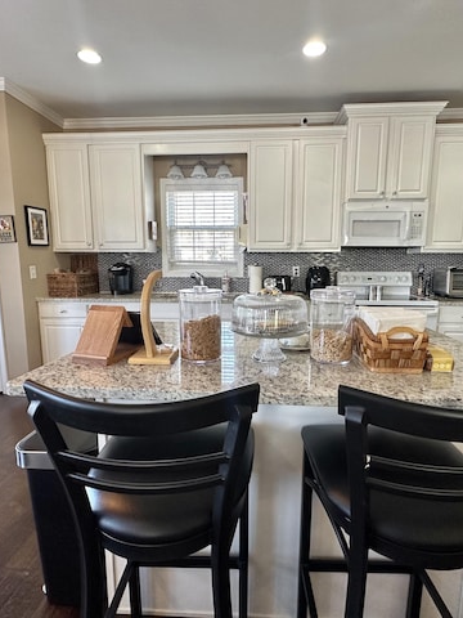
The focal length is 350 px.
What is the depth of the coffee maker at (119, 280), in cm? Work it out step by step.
Endpoints: (120, 261), (120, 295)
Physical size ≈ 36.2 cm
Size in pixels = 295 - 261 = 34 px
Depth = focal length × physical size / size in pixels = 350 × 36.2 / 34 = 372.6 cm
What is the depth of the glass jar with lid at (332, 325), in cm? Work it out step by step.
Endpoints: (333, 286), (331, 364)
Physical size ≈ 26.5 cm
Size in pixels = √((333 - 331)² + (364 - 286)²) = 78 px
Depth = focal length × physical size / size in pixels = 350 × 26.5 / 78 = 118.9 cm
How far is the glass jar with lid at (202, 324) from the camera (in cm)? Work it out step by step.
Endpoints: (200, 285), (200, 362)
Physical size ≈ 26.1 cm
Size in pixels = 362 - 285 = 77 px
Depth = focal length × physical size / size in pixels = 350 × 26.1 / 77 = 118.6 cm
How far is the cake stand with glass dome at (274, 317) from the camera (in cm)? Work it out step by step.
Endpoints: (271, 281), (271, 362)
Physical size ≈ 27.4 cm
Size in pixels = 362 - 281 = 81 px
Depth = focal length × physical size / size in pixels = 350 × 27.4 / 81 = 118.4 cm
